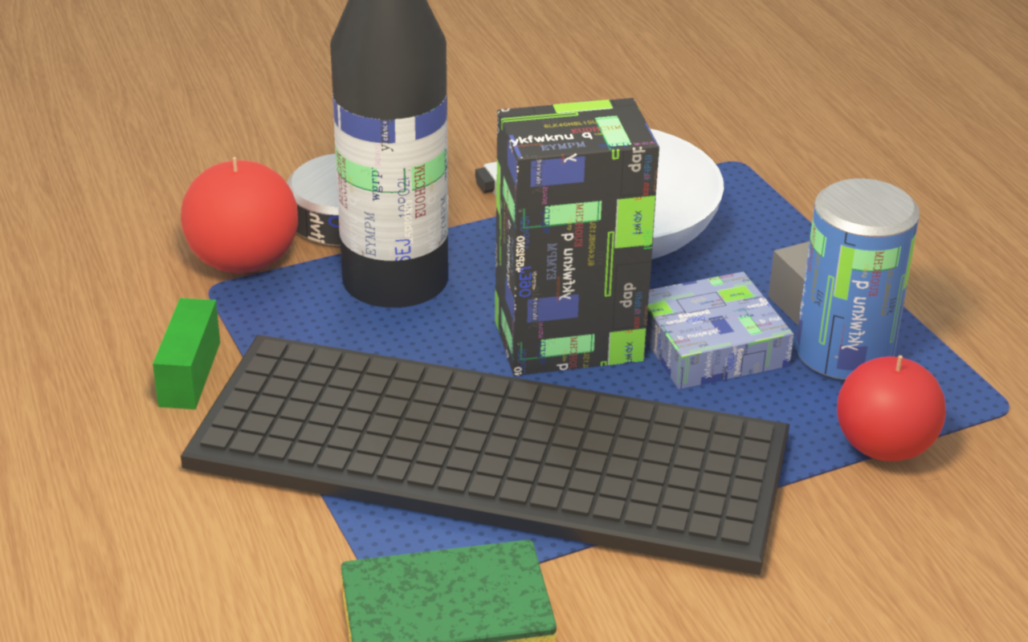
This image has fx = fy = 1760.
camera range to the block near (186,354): 1.127 m
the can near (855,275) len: 0.133 m
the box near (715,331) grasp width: 0.089 m
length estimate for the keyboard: 0.357 m
